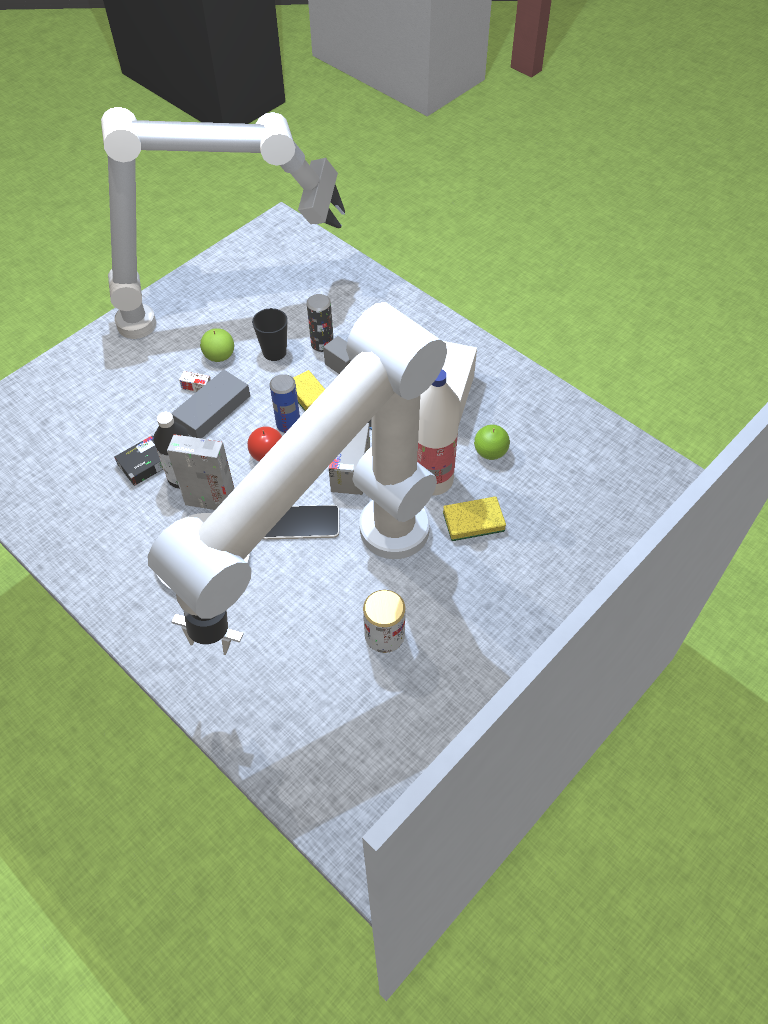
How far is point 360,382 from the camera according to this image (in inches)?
52.99

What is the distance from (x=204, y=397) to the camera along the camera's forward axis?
1.96 m

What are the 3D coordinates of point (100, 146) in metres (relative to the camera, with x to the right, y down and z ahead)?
(-1.173, -1.512, 3.761)

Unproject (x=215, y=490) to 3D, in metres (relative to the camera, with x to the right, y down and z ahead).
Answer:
(-0.329, -0.042, 1.775)

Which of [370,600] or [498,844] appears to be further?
[498,844]

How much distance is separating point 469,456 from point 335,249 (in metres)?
0.72

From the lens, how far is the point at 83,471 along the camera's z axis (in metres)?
1.89

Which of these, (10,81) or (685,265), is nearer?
(685,265)

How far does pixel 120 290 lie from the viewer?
1992mm

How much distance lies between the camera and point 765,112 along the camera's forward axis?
3.85 metres

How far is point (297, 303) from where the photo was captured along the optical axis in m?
2.17

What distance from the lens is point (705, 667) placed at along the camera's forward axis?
95.59 inches

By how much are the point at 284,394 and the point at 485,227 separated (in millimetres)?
1908

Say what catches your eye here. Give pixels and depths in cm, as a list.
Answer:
- box (211, 404): 194.4 cm

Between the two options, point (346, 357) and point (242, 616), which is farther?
point (346, 357)

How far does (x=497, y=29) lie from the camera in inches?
167.05

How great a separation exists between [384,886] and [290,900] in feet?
3.76

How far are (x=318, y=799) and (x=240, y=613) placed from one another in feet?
1.25
